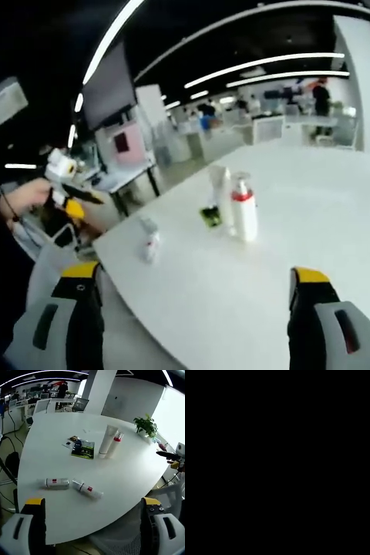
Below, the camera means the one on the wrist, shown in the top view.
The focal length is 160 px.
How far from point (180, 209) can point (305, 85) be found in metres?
4.781

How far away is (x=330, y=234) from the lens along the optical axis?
255 mm

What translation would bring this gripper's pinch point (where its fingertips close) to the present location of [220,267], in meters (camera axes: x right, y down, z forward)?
(0.054, 0.113, 0.184)

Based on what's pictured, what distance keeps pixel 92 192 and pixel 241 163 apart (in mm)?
732

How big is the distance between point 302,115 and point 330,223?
4.067 metres

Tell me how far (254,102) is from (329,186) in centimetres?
443.9

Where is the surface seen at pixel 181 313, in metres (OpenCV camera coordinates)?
(-0.011, 0.233, 0.232)

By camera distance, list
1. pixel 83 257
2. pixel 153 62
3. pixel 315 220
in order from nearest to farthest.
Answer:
pixel 315 220 → pixel 83 257 → pixel 153 62

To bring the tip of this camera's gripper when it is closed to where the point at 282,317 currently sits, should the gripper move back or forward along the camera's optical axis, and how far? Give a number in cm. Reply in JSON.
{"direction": "forward", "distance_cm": 3.7}

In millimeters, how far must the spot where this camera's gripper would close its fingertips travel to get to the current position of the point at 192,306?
200

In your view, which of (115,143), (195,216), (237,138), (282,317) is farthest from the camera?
(237,138)

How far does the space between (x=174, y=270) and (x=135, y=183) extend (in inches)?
80.54

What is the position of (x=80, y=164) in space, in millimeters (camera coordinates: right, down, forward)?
(-292, -60, 388)

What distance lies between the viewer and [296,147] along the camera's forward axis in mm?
850

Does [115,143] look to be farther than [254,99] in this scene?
No

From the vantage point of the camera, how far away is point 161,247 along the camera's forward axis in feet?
1.391

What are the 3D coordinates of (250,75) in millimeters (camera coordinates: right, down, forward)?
(1731, -3073, 3547)

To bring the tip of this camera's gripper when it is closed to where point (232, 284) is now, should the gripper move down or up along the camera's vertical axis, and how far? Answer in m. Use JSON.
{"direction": "down", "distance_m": 0.128}

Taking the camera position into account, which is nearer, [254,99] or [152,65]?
[152,65]

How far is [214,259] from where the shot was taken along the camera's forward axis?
0.335m

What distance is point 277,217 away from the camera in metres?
0.386

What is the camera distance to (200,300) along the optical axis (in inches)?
9.83

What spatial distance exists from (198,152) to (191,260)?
3813mm

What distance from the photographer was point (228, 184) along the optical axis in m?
0.328

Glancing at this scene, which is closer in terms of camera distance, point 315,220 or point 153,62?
point 315,220

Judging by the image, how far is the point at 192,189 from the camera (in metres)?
0.718

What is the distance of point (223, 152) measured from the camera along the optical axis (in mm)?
3007
